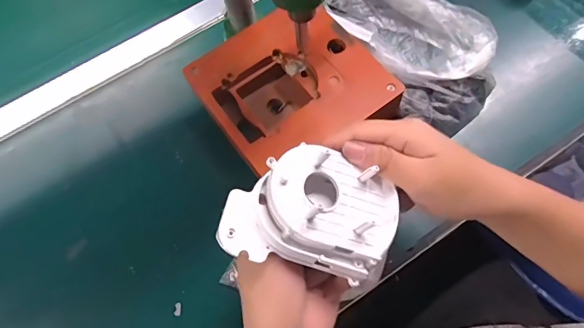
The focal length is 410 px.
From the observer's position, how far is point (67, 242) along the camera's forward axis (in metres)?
0.415

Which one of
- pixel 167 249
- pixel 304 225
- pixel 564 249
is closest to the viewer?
pixel 304 225

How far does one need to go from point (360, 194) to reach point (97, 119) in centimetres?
32.8

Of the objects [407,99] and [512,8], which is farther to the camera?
[512,8]

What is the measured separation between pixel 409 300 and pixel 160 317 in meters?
0.253

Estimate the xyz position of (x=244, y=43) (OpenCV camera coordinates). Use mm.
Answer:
(-46, -118, 391)

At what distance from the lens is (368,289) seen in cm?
35.0

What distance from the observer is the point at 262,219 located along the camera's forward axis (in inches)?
9.76

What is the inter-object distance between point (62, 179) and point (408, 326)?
15.79 inches

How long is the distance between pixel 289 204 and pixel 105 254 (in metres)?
0.252

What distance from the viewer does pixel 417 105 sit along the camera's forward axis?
1.298 ft

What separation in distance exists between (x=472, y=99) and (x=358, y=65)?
12.9cm

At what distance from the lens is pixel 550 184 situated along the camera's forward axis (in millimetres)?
583

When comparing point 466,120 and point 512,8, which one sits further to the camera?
point 512,8

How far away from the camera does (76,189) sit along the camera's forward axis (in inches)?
16.98

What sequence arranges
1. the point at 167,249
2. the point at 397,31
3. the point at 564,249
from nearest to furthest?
the point at 564,249 < the point at 167,249 < the point at 397,31

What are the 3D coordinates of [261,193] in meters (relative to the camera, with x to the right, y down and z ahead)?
(-0.019, 0.018, 0.254)

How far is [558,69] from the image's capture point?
43.0cm

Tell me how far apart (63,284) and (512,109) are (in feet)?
1.595

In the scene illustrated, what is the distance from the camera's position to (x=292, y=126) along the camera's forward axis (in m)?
0.359

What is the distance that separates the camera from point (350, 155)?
27.1 centimetres

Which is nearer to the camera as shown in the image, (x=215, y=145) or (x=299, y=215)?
(x=299, y=215)

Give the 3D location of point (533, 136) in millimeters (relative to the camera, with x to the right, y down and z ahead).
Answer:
(247, -29, 413)
